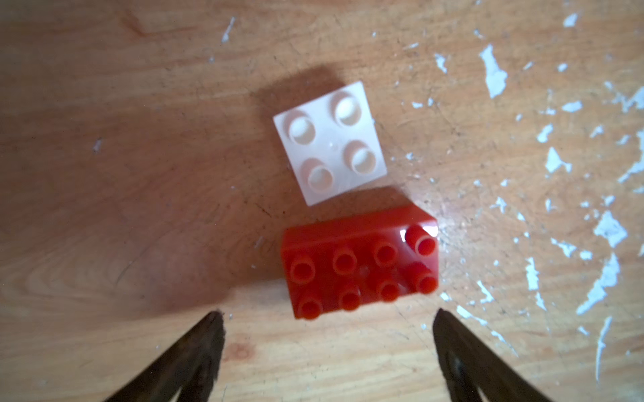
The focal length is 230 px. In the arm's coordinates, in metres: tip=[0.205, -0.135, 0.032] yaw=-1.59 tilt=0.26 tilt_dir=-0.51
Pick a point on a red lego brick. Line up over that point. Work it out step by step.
Red lego brick: pixel (360, 264)
Going straight down, the gripper lands at: (321, 291)
Gap right in the image ≈ 0.015 m
Gap up in the image ≈ 0.025 m
Image right, in the arm's axes = (cos(yaw), sin(yaw)) = (cos(-1.59), sin(-1.59)) = (-0.019, -1.000)
Image up, in the arm's axes = (-sin(yaw), cos(yaw)) = (1.000, -0.019)
Move = gap right × image right + gap up × image up = 0.015 × (-0.019, -1.000) + 0.025 × (1.000, -0.019) = (0.025, -0.015) m
New position = tip + move = (0.205, -0.135) + (0.025, -0.015) = (0.230, -0.150) m
Length of the move = √(0.025² + (-0.015)²) = 0.029 m
Lined up to begin with (within 0.02 m)? 0.029 ≥ 0.02, so no
